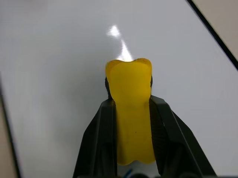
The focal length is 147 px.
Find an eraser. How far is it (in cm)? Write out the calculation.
Pixel: (132, 111)
Opposite edges: (128, 61), (134, 160)
Span in pixels = √((134 − 128)² + (160 − 61)²) = 99 px
Real span ≈ 6.0 cm
Distance from the camera = focal length × real span ÷ span in pixels = 147 × 6.0 ÷ 99 = 8.9 cm
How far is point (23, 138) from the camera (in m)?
0.125
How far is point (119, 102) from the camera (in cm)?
8.9
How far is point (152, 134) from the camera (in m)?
0.085
